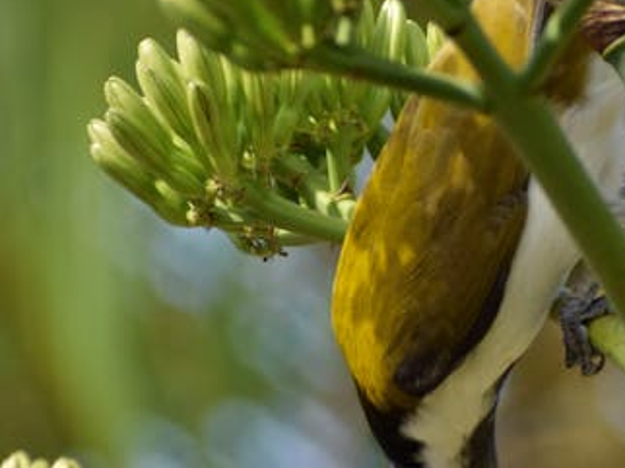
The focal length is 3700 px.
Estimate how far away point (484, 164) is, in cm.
118.7
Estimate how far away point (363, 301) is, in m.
1.144
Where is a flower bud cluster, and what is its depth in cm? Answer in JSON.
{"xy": [249, 134], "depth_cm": 92.8}
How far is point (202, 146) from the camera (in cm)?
92.3
